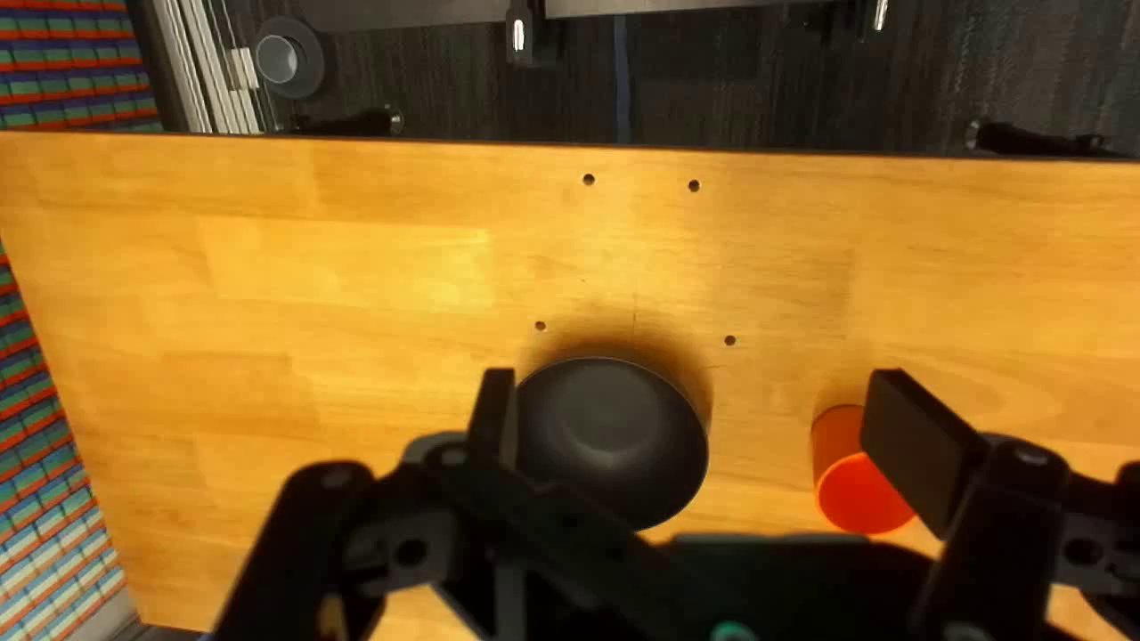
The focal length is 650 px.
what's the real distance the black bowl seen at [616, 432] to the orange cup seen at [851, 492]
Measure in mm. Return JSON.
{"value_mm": 200}
